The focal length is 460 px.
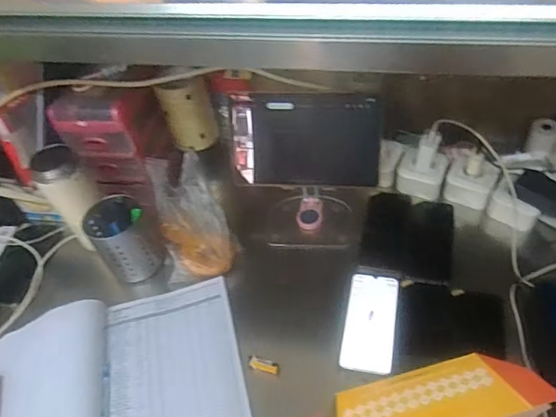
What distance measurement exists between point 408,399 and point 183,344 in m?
0.508

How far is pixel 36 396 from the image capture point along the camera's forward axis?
0.669 meters

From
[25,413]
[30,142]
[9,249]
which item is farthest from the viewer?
[9,249]

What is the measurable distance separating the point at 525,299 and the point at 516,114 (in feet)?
1.216

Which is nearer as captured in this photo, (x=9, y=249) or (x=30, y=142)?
(x=30, y=142)

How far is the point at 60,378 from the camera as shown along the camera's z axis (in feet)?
2.235

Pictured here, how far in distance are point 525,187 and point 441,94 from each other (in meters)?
0.286

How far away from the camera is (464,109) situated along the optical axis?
912 millimetres

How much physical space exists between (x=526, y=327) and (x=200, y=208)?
0.531m

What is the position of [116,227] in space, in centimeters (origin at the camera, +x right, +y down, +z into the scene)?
(-26.8, 3.2, 78.9)

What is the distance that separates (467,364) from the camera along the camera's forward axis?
0.881ft

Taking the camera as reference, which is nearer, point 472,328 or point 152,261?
point 472,328

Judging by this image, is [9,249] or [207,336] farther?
[9,249]

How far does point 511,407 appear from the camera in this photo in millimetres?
234

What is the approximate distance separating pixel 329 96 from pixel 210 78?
0.884 ft

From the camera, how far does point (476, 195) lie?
31.43 inches

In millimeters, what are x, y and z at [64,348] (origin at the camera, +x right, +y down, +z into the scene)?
(-317, 209, 711)

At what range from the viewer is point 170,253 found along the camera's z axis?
2.622ft

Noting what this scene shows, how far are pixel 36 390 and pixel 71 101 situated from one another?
45.9 centimetres

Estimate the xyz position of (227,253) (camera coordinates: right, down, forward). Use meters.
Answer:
(-0.082, 0.075, 0.769)

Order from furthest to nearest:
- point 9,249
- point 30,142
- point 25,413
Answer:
point 9,249
point 30,142
point 25,413

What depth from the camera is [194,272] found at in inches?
30.62

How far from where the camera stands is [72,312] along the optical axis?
0.745m
